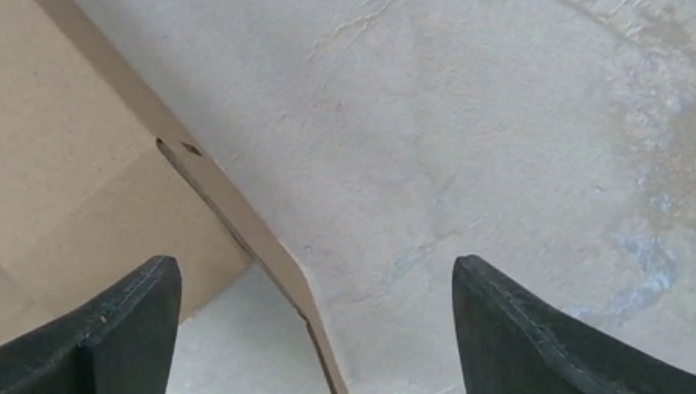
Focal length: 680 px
From the camera's viewpoint, the closer of the spot at x=530, y=233 and the spot at x=86, y=134 is the spot at x=86, y=134.
From the lens, the spot at x=501, y=39 is about 10.4 inches away.
The spot at x=392, y=219 lies at roughly 10.3 inches from the camera.
The estimated depth of the spot at x=387, y=269 from the camera is 10.3 inches.
